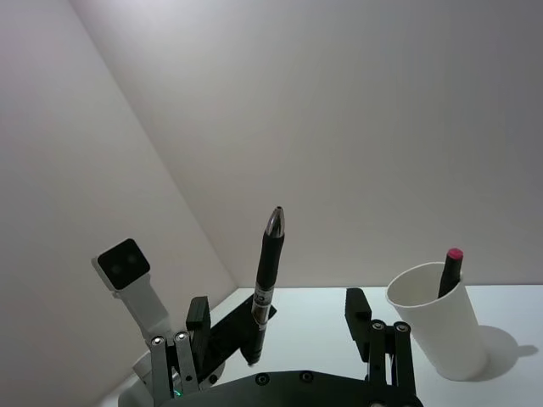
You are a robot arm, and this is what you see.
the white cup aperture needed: 7.2 centimetres.
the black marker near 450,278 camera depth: 35.0 centimetres.
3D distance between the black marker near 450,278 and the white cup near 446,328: 5.2 centimetres.
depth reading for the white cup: 34.6 centimetres.
